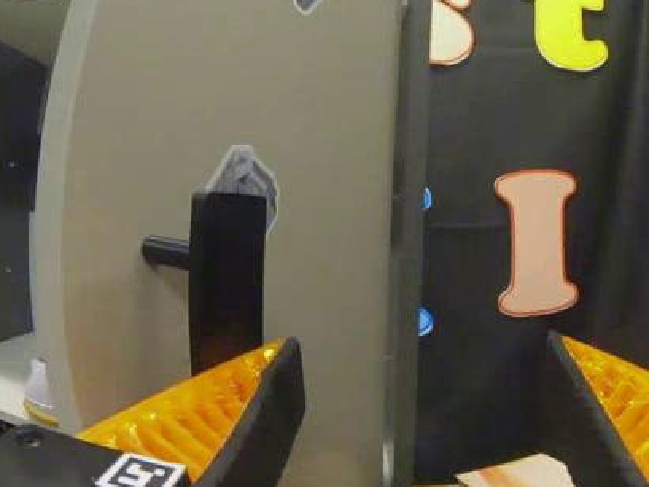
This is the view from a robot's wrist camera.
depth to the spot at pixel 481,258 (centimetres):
89.8
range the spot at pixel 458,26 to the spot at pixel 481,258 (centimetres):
51.7
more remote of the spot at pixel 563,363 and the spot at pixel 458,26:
spot at pixel 458,26
